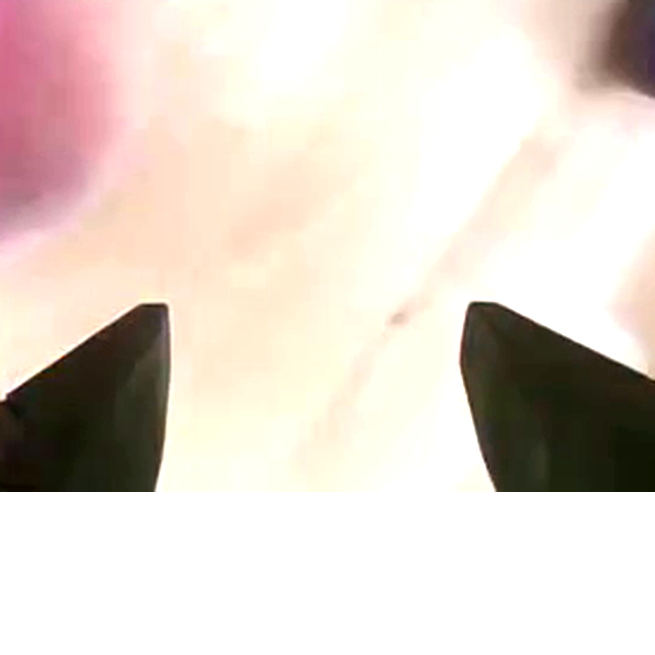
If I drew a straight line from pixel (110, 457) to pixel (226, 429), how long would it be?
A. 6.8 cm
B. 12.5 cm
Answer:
B.
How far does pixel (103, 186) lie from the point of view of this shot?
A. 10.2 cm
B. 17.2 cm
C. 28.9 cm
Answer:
B.
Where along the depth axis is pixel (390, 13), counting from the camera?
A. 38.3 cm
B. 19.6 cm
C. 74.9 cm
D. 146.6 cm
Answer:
B.
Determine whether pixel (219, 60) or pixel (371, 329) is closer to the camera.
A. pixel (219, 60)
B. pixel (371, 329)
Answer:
A.
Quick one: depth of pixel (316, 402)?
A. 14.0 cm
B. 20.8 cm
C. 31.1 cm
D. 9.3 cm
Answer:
B.
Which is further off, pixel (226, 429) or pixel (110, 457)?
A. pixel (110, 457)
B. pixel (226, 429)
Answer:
B.
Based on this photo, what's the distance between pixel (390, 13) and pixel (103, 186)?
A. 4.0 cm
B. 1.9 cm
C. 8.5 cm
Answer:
C.
